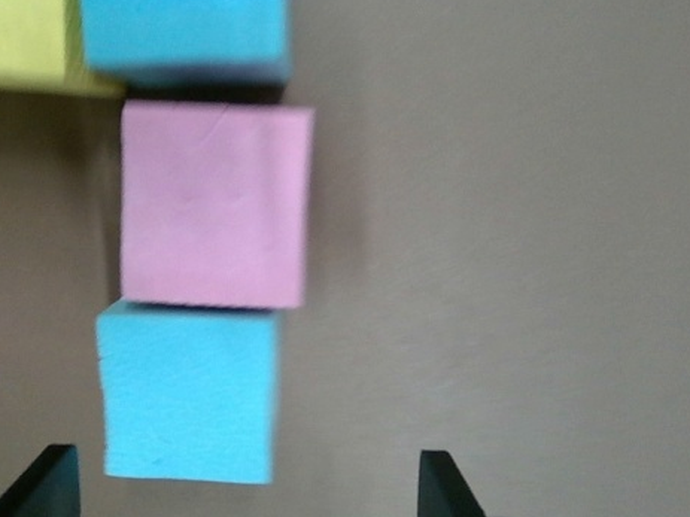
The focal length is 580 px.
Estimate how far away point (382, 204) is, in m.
0.24
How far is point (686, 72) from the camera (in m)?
0.22
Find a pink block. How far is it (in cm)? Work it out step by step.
Position in the image: (213, 172)
Edge pixels: (210, 304), (218, 105)
Size in pixels = √((218 - 210)² + (304 - 105)²) = 199 px
True size ≈ 6.2 cm
Depth = focal length × true size / size in pixels = 580 × 6.2 / 199 = 18.1 cm
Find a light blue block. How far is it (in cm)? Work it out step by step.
Position in the image: (187, 374)
Edge pixels: (103, 388), (274, 396)
Size in pixels = √((274 - 103)² + (396 - 388)²) = 171 px
True size ≈ 5.6 cm
Depth = focal length × true size / size in pixels = 580 × 5.6 / 171 = 19.0 cm
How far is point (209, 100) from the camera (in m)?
0.23
